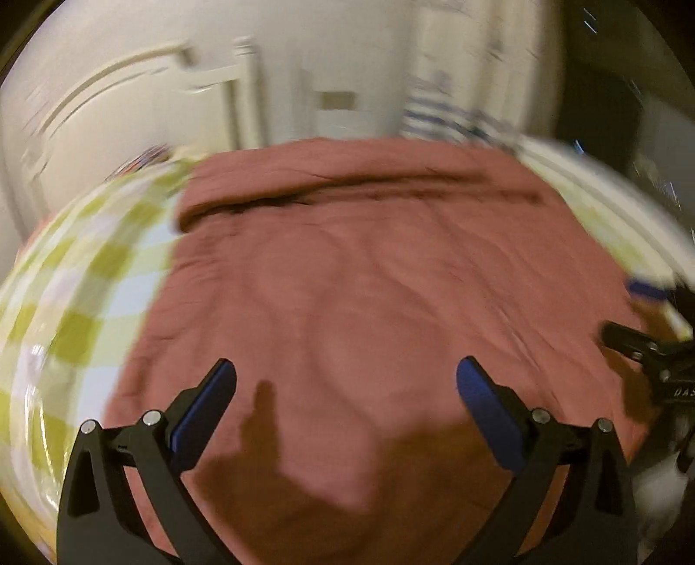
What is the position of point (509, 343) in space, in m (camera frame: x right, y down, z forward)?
(0.103, 0.035, 0.143)

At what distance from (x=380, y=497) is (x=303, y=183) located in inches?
10.28

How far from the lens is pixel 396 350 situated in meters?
0.145

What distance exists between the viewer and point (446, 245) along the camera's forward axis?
0.212m

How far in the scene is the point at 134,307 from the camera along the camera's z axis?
196mm

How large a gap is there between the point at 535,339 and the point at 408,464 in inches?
4.58

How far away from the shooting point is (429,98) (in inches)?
31.01

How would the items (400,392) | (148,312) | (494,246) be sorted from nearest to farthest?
(400,392), (148,312), (494,246)

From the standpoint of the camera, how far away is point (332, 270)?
0.192 m

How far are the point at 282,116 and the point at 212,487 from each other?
127.3 cm

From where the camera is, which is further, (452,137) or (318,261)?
(452,137)

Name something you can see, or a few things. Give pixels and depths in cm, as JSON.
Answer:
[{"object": "large reddish-brown garment", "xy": [369, 283], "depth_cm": 18.3}]

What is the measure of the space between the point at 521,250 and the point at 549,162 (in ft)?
1.721

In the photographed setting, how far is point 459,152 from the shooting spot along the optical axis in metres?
0.329

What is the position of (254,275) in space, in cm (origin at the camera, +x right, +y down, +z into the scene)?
(-6.7, -0.8, 19.0)

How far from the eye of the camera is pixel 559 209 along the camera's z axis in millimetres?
275

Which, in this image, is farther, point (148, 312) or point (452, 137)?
point (452, 137)

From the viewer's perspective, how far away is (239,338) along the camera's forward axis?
0.152 m
